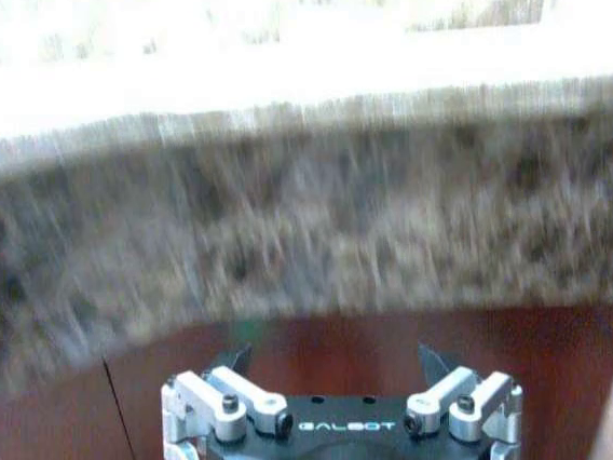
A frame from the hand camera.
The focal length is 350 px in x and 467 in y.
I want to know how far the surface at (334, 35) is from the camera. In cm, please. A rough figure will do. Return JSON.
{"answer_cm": 66}
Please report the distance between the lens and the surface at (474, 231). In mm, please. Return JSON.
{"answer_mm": 384}
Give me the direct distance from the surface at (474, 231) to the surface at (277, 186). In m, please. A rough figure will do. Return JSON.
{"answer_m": 0.22}
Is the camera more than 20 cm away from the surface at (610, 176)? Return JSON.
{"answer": true}
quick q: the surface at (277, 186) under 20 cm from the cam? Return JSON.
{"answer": false}
